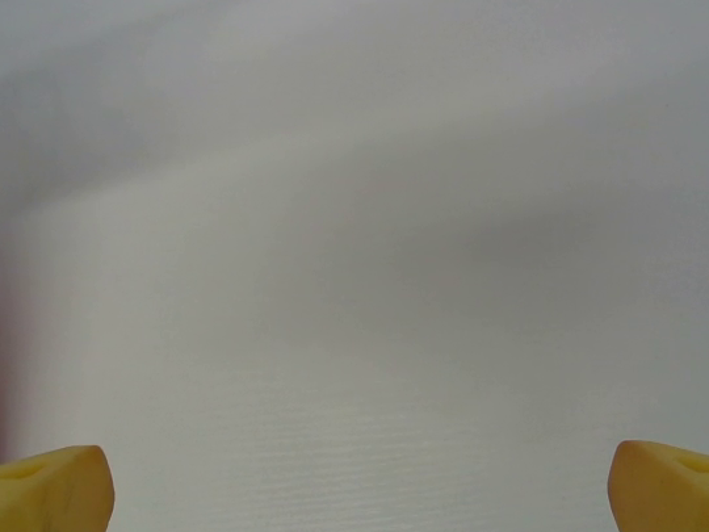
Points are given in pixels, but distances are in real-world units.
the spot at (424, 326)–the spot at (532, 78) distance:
11.8 cm
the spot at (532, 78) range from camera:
22.3 cm
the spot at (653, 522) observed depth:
8.1 cm
